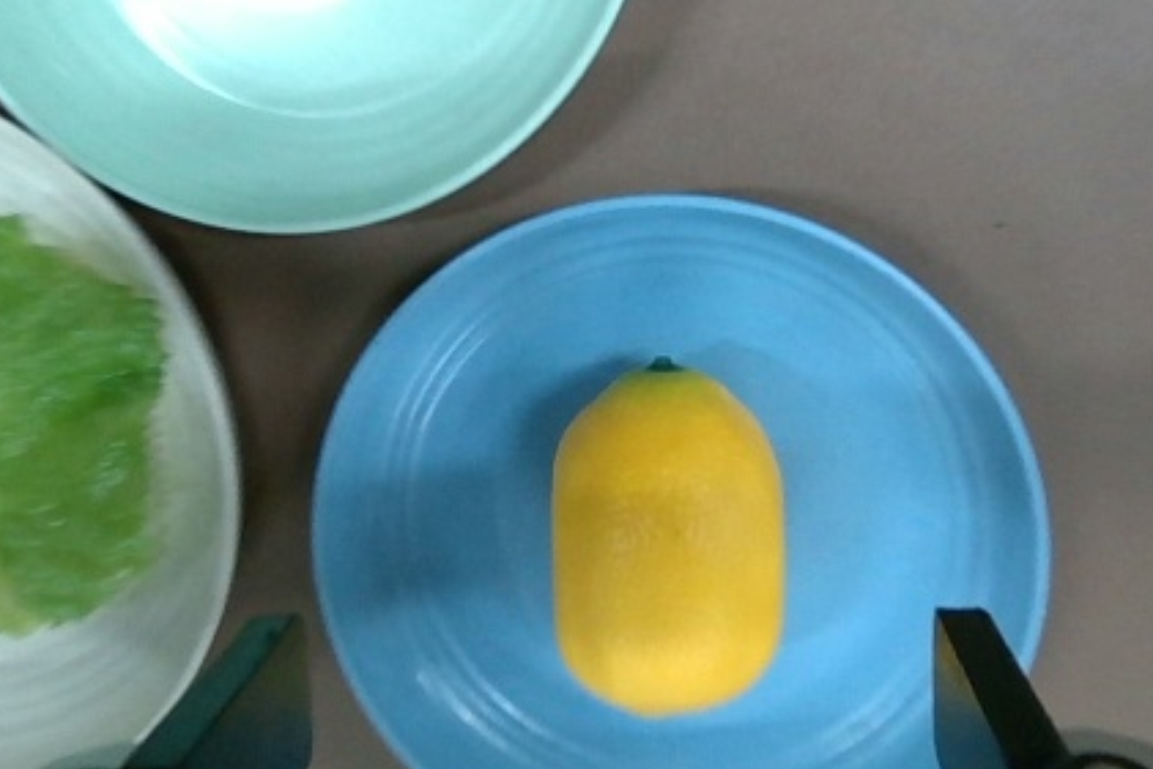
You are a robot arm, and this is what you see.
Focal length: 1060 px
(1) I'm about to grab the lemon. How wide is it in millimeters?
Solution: ~53 millimetres
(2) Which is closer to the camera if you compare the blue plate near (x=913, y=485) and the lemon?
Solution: the lemon
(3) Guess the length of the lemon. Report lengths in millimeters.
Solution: ~81 millimetres
